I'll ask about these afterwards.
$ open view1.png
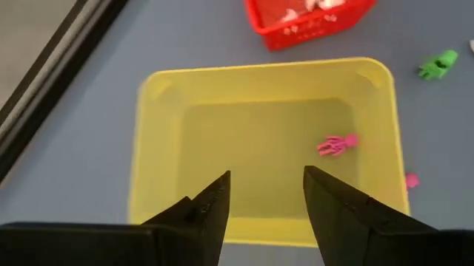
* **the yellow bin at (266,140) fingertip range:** 12.4cm
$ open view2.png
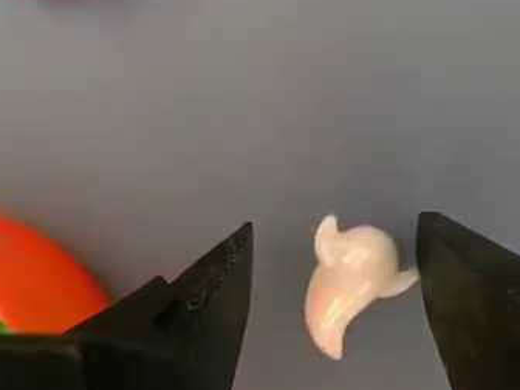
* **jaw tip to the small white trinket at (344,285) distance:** 1.1cm
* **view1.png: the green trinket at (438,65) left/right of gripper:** right
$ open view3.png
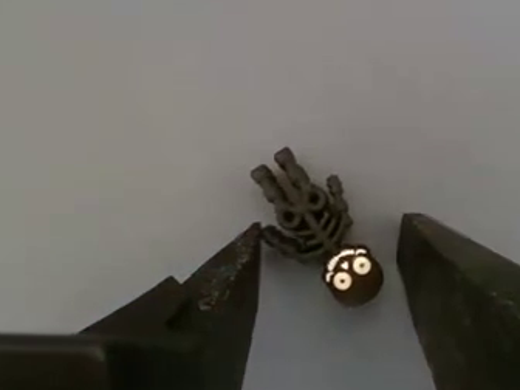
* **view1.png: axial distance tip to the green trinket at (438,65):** 11.1cm
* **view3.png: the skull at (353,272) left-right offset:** right: 0.4cm
